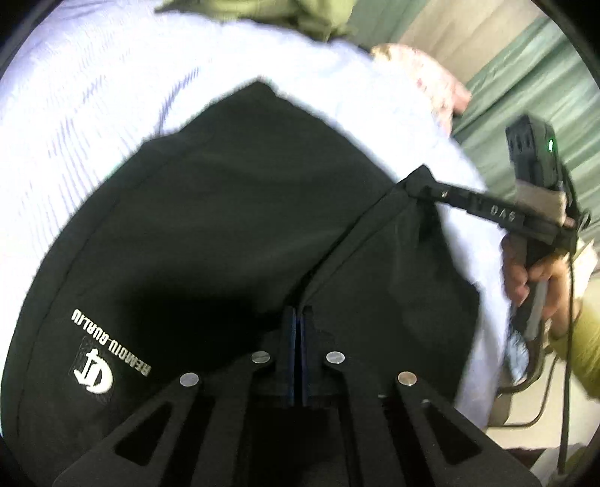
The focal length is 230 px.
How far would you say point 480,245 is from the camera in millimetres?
310

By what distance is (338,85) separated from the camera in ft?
0.852

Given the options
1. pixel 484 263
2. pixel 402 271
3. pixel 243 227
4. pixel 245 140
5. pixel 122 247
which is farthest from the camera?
pixel 484 263

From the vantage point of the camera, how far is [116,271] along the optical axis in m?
0.094

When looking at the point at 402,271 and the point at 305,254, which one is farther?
the point at 402,271

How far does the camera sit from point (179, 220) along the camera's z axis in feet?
0.386

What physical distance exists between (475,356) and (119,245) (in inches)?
15.12

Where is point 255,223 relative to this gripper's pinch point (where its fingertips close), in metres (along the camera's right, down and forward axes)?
(-0.026, -0.054, 0.009)

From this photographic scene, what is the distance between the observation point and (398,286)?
0.579 ft

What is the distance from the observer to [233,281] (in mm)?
123

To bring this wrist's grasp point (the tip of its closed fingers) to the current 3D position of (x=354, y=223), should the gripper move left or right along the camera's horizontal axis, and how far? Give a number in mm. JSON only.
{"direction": "right", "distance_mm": 44}

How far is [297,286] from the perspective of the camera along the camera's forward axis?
0.138m

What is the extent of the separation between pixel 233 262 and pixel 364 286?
92 mm

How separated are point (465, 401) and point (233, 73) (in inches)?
19.02

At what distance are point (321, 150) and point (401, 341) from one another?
0.582ft

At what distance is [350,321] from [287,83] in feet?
0.850

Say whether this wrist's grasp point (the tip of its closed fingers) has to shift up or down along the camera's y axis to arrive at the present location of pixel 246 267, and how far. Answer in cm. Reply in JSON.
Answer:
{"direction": "up", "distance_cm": 2.7}

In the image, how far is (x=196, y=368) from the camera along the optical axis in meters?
0.100

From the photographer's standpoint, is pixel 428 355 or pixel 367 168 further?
pixel 367 168

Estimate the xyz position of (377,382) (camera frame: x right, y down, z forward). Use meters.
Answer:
(0.026, 0.041, 0.062)

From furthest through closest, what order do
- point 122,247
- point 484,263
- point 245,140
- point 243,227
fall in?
point 484,263
point 245,140
point 243,227
point 122,247

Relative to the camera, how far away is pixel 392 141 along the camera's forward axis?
0.267 metres

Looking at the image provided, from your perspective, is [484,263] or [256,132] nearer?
[256,132]

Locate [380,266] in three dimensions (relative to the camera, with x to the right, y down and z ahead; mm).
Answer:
(63, 10, 170)

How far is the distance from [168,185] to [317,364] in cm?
12.6

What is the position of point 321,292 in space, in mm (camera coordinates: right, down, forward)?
(15, 23, 141)

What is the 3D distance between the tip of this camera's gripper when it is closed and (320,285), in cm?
2.4
